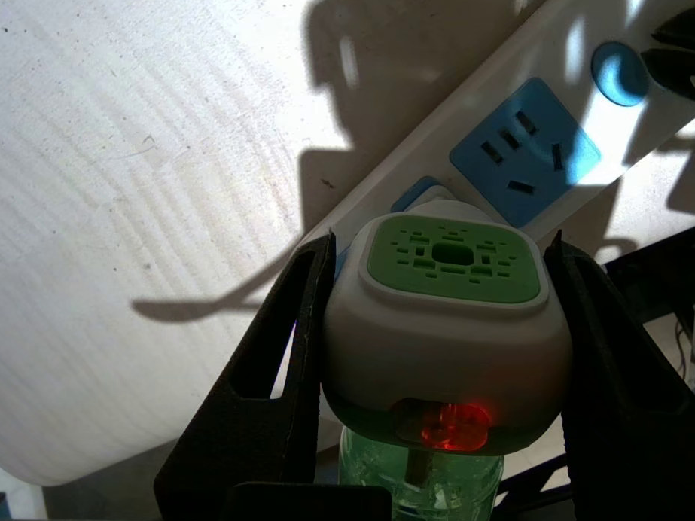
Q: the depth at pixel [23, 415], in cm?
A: 27.9 cm.
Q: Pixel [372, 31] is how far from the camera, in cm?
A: 16.5 cm.
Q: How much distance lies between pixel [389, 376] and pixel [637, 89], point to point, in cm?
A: 10.8 cm.
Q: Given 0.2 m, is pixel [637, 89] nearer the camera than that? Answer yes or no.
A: Yes.
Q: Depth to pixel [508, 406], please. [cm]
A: 9.0 cm.
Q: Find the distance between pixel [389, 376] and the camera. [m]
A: 0.092 m.
